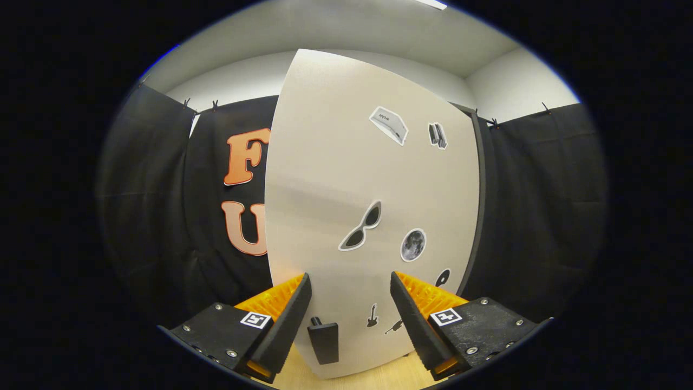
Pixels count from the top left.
What's the distance to the spot at <234, 312> from the camera position?
A) 0.016 m
B) 0.033 m
C) 0.008 m
D) 0.064 m

D)

Please estimate how far the spot at <234, 312> lies from the spot at <280, 290>.
A) 0.091 m
B) 0.047 m

B)

is the camera less than 2 m away from the spot at <226, 227>
A) Yes
B) No

A)

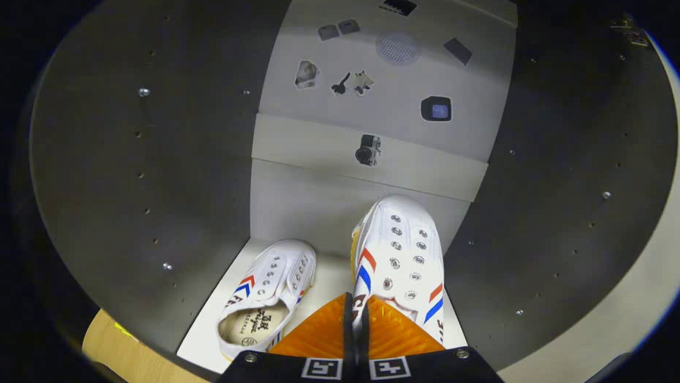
What's the distance to the cabinet floor at pixel <329, 280> from the camera position?
A) 0.339 m
B) 0.199 m

A)

Please estimate how far the spot at <365, 117> lies from the cabinet floor at pixel <329, 280>.
A) 0.271 m
B) 0.566 m

A)

is the camera less than 0.44 m away from the spot at <382, 162>
A) Yes
B) No

A)

